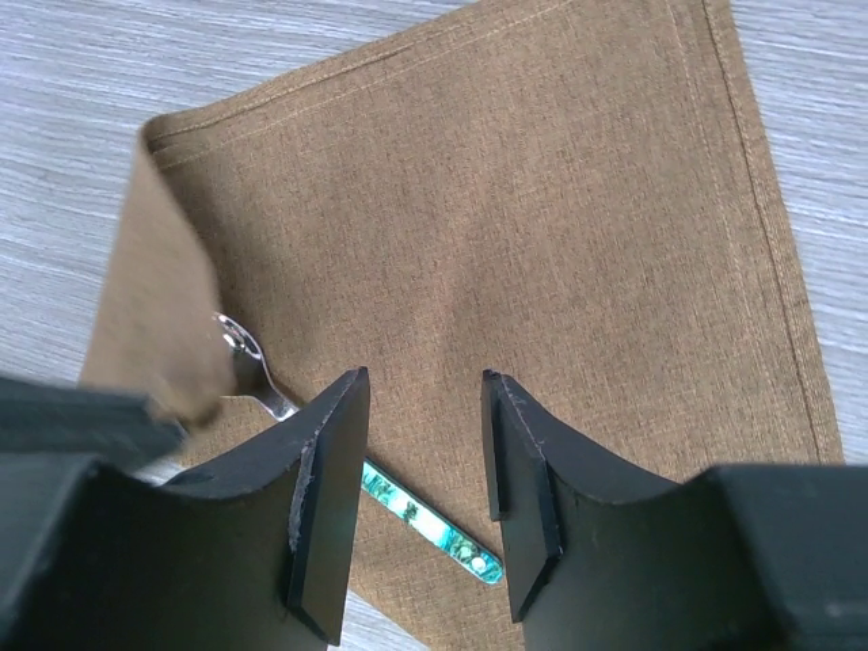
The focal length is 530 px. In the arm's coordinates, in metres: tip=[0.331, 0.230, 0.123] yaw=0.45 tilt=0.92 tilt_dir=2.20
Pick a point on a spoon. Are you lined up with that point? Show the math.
Spoon: at (434, 532)
Going straight down, the gripper lands at: (479, 368)
Offset right in the picture ≈ -0.020 m
Offset up in the picture ≈ -0.078 m
Picture right, in the arm's axes = (cos(yaw), sin(yaw)) = (cos(0.45), sin(0.45)) = (0.900, 0.435)
Picture up, in the arm's axes = (-sin(yaw), cos(yaw)) = (-0.435, 0.900)
Move = offset right × picture right + offset up × picture up = -0.020 × (0.900, 0.435) + (-0.078) × (-0.435, 0.900) = (0.016, -0.079) m
New position = tip + move = (0.331, 0.230) + (0.016, -0.079) = (0.347, 0.151) m
Length of the move = √(0.016² + (-0.079)²) = 0.081 m
Lined up (within 0.02 m)? 0.081 ≥ 0.02, so no
